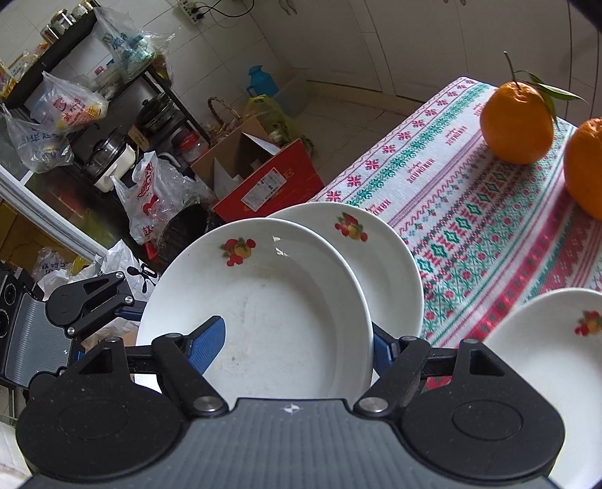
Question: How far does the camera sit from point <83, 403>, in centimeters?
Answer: Roughly 4.6 centimeters.

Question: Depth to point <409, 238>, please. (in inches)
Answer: Roughly 8.7 inches.

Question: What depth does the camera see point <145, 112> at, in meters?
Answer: Roughly 1.123 meters.

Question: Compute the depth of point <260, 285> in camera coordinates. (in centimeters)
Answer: Roughly 17.9 centimeters.

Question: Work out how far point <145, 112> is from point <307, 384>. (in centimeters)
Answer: Roughly 146.3 centimeters.

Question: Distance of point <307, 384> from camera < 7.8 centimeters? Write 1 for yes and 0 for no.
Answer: 0

